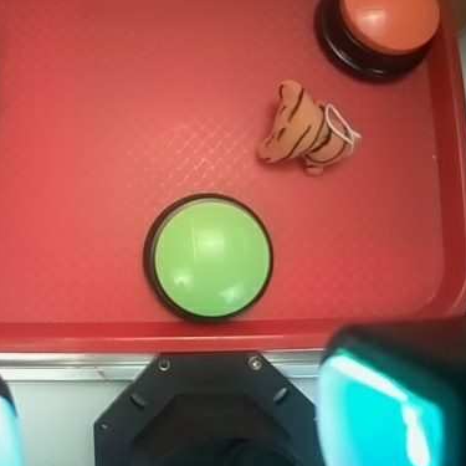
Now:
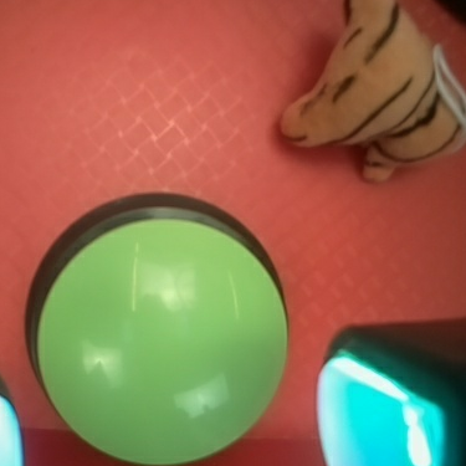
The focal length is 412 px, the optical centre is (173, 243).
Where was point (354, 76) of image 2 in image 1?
[284, 128]
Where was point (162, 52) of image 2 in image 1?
[194, 125]
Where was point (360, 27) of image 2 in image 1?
[285, 105]
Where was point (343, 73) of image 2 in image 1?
[280, 127]
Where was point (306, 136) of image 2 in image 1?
[270, 157]
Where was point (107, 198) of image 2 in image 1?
[175, 200]
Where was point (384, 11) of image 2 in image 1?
[295, 96]
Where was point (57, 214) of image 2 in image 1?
[152, 210]
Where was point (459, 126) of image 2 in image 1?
[345, 142]
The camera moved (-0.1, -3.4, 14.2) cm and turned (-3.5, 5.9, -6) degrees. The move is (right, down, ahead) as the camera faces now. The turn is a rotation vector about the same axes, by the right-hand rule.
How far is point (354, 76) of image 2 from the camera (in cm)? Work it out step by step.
In image 1: (284, 128)
Lens distortion: too large to triangulate
Depth ≈ 11.7 cm
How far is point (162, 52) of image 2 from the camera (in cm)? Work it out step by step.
In image 1: (194, 125)
Lens distortion: small
Corrected for the turn = (194, 125) rotated by (3.5, -5.9, 6) degrees = (165, 98)
Shift in y = 98 - 52 = 46 px
Pixels from centre = 98 - 243 = -145 px
Depth = (focal length * move down - pixels from centre * move ahead) / shift = (412 * (-3.4) - (-145) * 14.2) / 46 = (-1400.8 - (-2059)) / 46 = 658.2 / 46 = 14.3 cm
